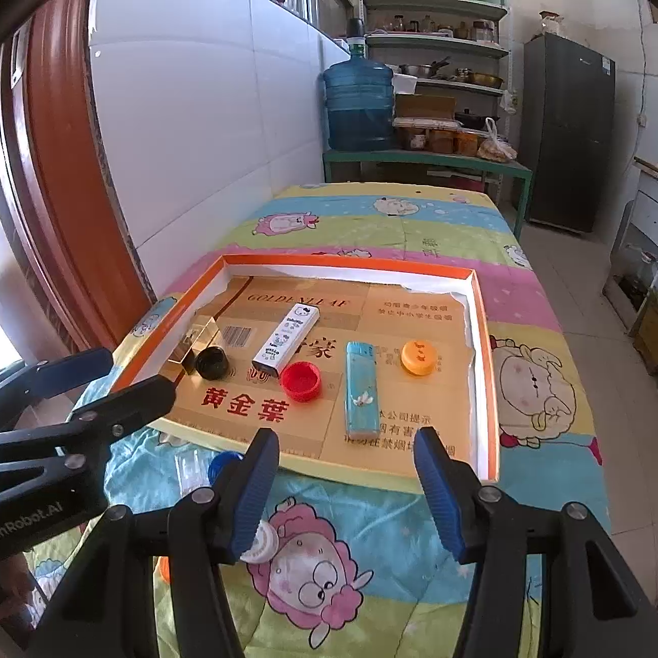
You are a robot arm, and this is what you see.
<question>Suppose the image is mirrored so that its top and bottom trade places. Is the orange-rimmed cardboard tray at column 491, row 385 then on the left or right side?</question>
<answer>right</answer>
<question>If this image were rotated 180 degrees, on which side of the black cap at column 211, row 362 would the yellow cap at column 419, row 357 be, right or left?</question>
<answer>left</answer>
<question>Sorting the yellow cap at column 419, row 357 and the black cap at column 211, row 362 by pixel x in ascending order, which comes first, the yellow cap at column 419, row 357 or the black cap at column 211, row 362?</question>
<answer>the black cap</answer>
